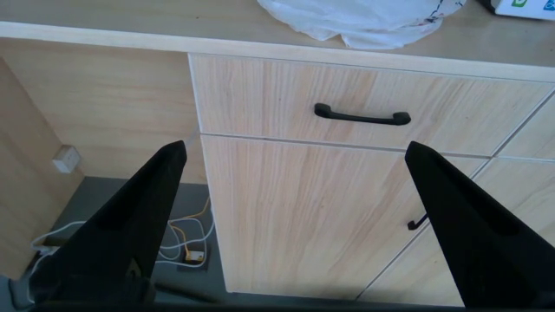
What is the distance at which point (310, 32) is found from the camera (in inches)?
12.85

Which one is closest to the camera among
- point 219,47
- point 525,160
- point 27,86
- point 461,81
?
point 219,47

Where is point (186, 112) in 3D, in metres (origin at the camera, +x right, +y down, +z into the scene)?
(-0.320, -0.170, 1.017)

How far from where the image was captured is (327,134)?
1.374ft

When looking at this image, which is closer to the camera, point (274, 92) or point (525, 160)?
point (274, 92)

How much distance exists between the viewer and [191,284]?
1075 mm

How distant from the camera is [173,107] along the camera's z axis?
1.005 meters

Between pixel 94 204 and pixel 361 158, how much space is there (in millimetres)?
1213

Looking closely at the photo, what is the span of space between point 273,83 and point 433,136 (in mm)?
244

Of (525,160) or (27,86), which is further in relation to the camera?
(27,86)

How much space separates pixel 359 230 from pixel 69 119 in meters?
1.072

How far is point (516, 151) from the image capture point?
439mm

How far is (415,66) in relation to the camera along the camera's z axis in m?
0.334

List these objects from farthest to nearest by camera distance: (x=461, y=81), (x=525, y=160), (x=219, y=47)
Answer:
(x=525, y=160) → (x=461, y=81) → (x=219, y=47)

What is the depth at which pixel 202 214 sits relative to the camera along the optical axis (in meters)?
1.228

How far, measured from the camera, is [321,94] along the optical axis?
0.368m

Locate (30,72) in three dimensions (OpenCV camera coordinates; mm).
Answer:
(-779, -280, 917)

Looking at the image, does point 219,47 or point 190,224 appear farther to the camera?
point 190,224

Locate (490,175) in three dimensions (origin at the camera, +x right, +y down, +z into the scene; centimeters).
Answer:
(35.4, 2.4, 48.4)

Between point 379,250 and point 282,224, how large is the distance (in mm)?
266

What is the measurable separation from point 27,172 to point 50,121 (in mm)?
197

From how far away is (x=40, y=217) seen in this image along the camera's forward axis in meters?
1.104

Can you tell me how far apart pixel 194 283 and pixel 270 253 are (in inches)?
19.41
